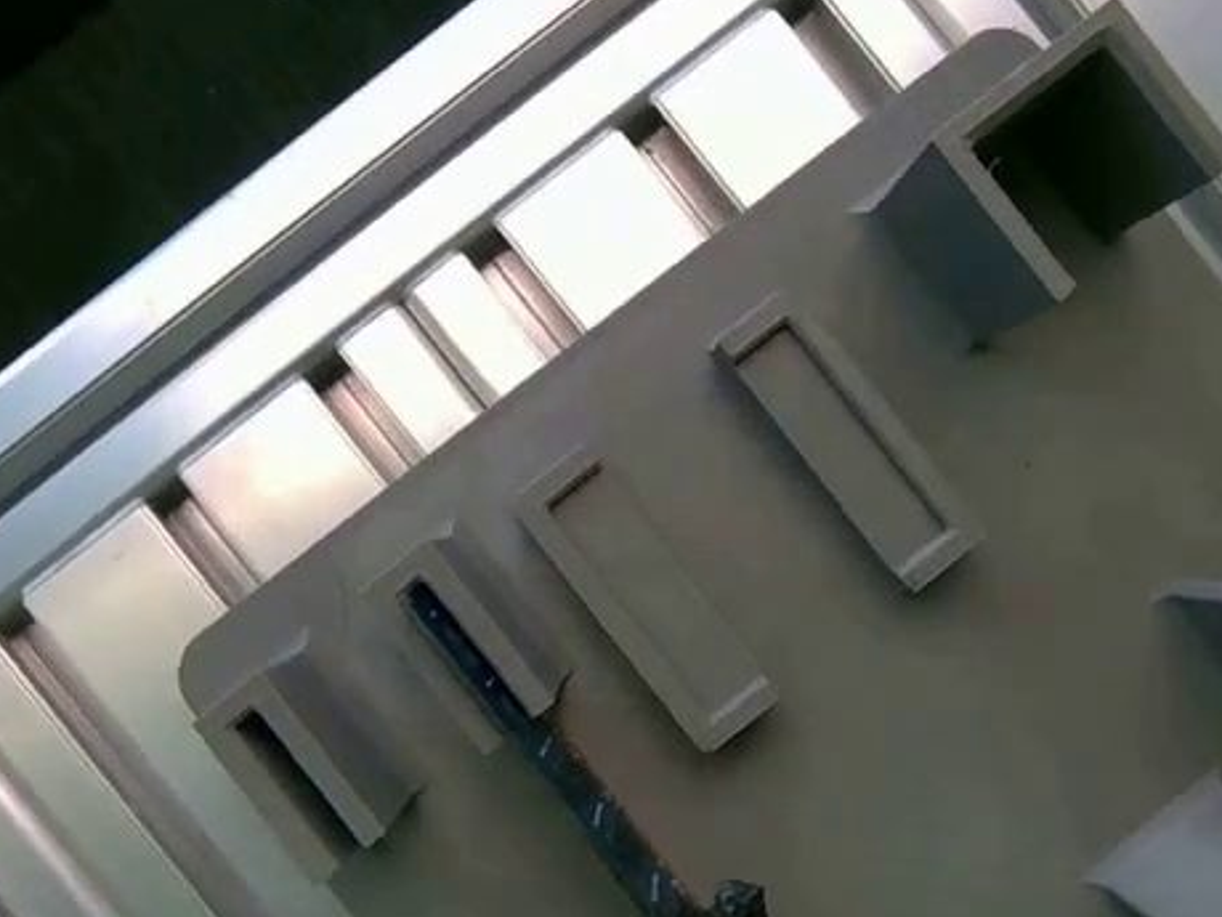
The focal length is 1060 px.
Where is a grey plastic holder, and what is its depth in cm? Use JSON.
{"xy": [779, 352], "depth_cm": 19.1}
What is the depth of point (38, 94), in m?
1.024
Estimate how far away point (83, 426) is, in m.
0.205
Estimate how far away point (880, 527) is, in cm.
19.2
